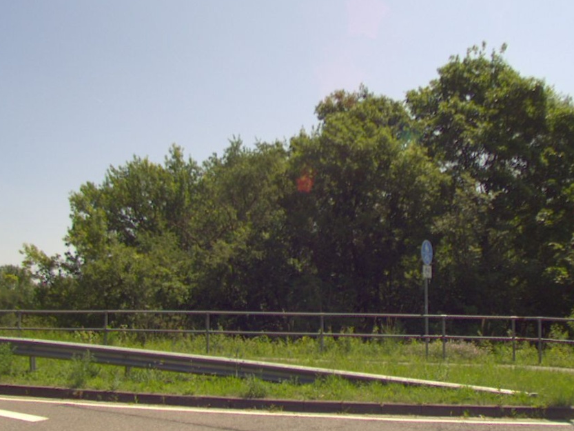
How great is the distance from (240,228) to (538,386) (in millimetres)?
19512

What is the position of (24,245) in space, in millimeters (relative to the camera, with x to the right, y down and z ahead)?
(-13663, 1530, 35223)

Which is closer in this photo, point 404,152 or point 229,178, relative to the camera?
point 404,152

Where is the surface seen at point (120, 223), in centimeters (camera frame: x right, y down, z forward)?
(-847, 38, 3483)

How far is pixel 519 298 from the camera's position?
26295mm

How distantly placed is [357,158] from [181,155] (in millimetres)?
14446

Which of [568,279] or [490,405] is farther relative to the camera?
[568,279]

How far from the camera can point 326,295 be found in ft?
81.2

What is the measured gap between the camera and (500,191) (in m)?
27.0

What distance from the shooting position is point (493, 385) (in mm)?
9710

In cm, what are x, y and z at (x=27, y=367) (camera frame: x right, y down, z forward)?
(-486, 276, 1247)

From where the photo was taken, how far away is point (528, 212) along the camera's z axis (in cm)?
3080

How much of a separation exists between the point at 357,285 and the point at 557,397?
1725cm

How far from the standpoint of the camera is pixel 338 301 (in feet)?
79.0

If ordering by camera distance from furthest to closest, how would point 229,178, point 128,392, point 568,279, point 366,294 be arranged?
point 229,178, point 366,294, point 568,279, point 128,392

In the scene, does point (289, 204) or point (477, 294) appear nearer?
point (477, 294)

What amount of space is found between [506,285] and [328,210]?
723cm

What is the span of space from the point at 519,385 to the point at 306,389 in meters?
3.13

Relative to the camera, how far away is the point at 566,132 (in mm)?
29259

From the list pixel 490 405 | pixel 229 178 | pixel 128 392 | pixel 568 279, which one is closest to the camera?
pixel 490 405

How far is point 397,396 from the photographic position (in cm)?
919

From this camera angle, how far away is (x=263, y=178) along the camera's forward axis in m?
31.4

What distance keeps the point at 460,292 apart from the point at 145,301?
44.1 ft
